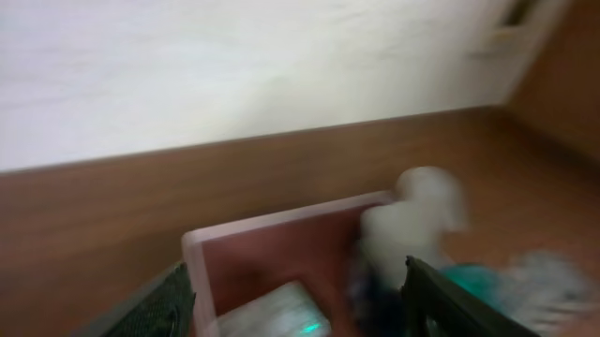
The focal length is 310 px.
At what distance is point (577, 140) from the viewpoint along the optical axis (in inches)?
26.84

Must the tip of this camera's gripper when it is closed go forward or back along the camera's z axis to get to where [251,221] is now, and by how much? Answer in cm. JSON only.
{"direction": "forward", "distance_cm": 16.6}

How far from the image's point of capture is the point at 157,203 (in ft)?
1.220

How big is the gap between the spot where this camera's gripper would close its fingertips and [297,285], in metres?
0.234

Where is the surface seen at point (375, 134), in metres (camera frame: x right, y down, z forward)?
(0.143, -0.068, 0.581)

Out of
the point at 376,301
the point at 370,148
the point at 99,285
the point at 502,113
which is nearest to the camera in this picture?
the point at 376,301

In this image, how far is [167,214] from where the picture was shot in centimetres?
36.2

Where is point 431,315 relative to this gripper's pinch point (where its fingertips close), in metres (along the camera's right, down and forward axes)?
(0.035, 0.004, -0.017)

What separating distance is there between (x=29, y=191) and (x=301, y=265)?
0.332 meters

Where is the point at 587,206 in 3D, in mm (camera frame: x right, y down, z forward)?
(486, 62, 510)

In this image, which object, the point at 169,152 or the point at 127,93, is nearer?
the point at 127,93

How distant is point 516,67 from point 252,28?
2.239 feet

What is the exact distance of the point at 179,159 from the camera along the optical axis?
1.445 ft

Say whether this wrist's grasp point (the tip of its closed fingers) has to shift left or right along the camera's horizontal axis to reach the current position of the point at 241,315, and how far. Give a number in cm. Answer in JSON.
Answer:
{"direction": "left", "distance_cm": 4.9}

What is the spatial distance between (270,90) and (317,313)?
1.056 ft

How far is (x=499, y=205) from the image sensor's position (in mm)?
474

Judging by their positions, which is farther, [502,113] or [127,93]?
[502,113]

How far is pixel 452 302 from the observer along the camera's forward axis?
0.067 metres

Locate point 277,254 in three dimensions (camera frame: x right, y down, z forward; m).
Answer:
(-0.023, 0.085, 0.306)

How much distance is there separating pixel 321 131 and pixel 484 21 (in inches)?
15.19

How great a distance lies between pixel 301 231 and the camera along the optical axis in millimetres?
293

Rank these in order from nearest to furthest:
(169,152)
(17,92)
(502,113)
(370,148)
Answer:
(17,92), (169,152), (370,148), (502,113)

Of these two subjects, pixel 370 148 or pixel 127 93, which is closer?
pixel 127 93

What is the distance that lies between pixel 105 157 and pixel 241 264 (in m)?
0.271

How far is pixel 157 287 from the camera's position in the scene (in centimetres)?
7.5

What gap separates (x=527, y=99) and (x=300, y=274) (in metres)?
0.778

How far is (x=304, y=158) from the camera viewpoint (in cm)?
48.8
